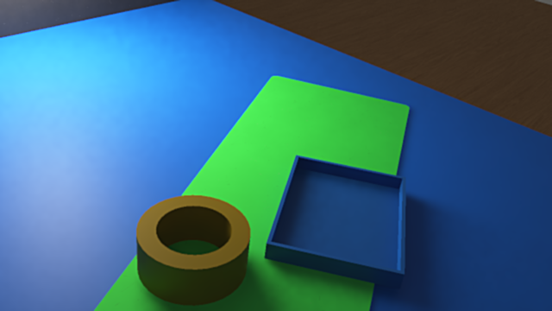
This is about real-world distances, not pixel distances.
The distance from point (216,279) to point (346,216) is 21.0 cm.
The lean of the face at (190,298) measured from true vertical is 0 degrees.
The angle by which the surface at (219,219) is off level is 90 degrees.
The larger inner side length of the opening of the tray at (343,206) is 17.8 cm.
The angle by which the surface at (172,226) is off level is 90 degrees.
